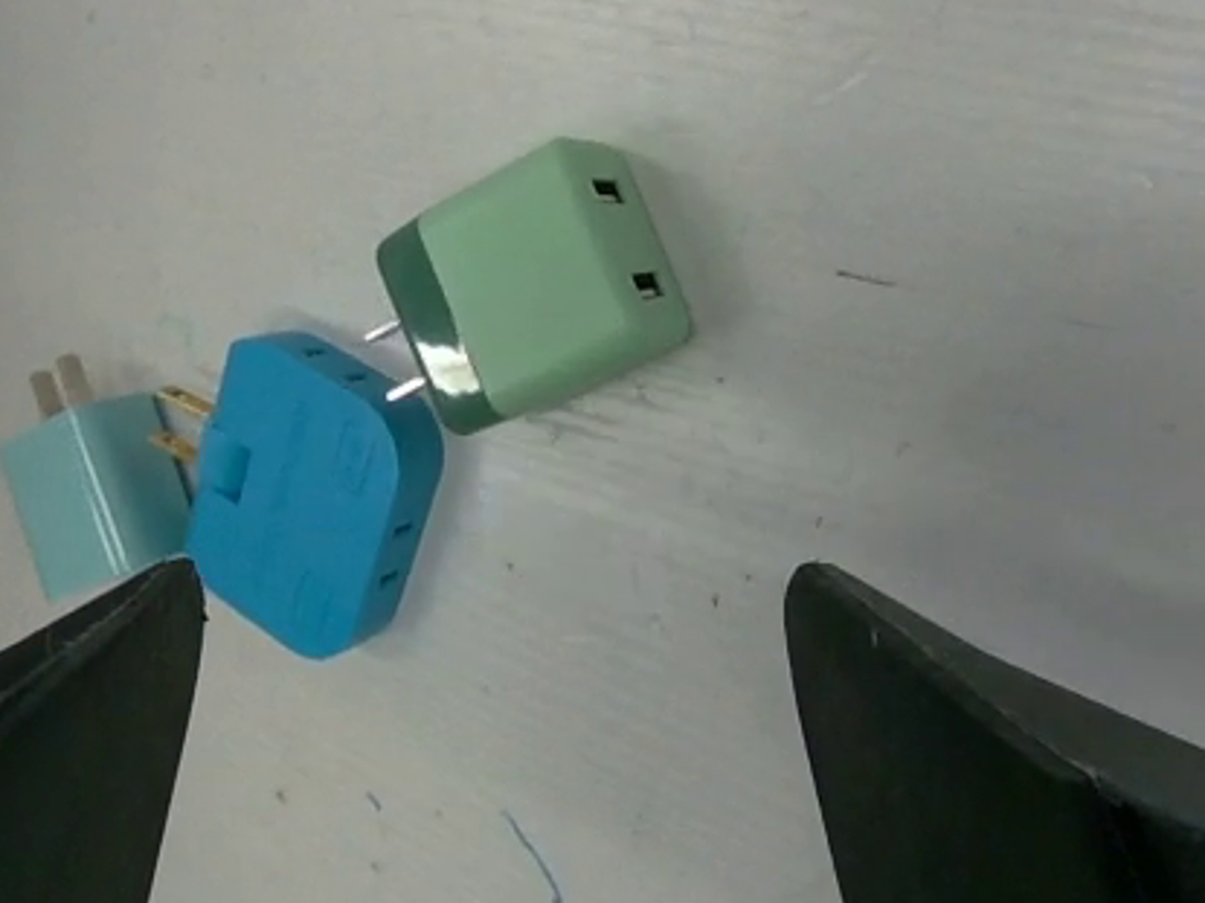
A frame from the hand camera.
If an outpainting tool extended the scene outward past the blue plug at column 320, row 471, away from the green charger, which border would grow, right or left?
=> Left
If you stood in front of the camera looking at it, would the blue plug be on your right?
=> Yes
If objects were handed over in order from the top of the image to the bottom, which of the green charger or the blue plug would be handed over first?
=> The green charger
